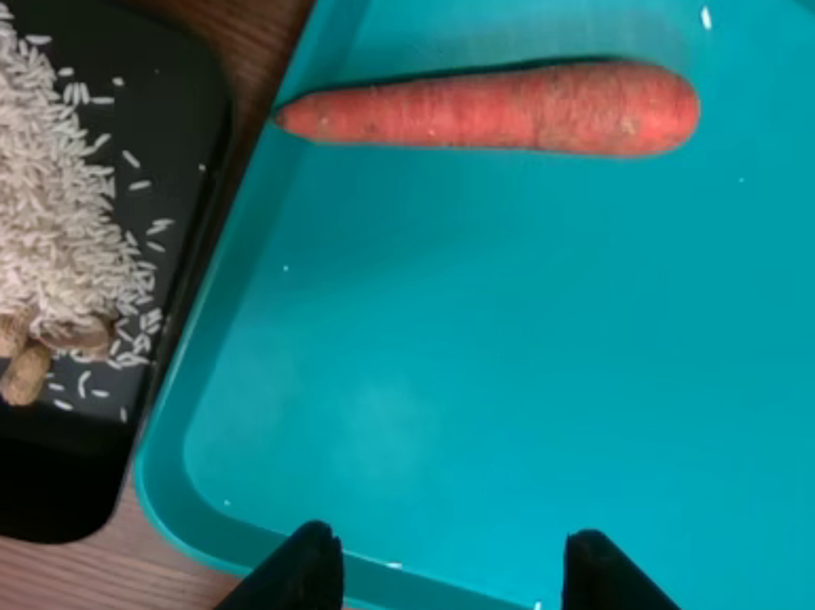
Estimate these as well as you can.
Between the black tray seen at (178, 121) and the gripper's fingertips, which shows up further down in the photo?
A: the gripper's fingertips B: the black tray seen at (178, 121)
A
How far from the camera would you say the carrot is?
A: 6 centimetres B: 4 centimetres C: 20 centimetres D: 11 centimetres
C
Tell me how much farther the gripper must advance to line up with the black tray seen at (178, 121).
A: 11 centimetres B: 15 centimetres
B
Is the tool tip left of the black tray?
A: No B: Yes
A
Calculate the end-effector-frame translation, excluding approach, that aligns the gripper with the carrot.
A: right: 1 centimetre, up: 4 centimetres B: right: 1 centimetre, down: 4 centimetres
A
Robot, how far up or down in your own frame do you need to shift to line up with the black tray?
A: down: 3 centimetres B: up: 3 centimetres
B
